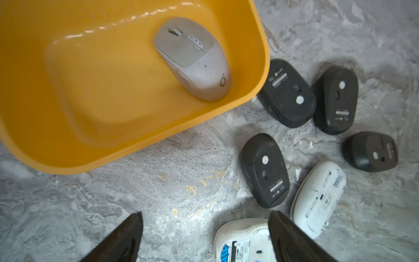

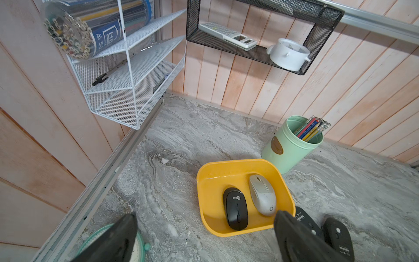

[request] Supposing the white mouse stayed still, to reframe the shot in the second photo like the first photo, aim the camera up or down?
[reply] Down.
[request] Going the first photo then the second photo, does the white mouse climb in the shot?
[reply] No.
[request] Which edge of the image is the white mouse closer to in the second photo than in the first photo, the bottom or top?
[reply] Bottom.
